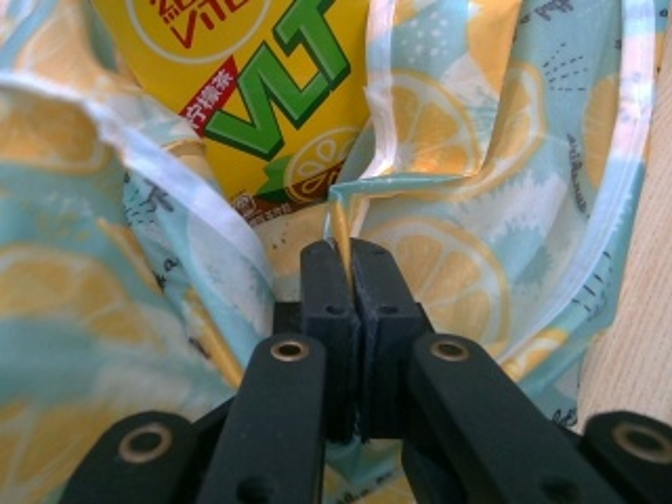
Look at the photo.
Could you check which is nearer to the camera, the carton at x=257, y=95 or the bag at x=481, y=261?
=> the bag
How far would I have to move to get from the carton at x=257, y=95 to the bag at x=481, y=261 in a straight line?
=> 0.080 m
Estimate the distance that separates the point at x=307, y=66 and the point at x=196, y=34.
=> 0.033 m
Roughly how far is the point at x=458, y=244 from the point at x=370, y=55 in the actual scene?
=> 0.052 m
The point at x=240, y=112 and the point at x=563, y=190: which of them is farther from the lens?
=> the point at x=240, y=112
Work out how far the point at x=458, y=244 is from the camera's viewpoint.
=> 0.116 m
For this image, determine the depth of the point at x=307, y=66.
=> 0.135 m
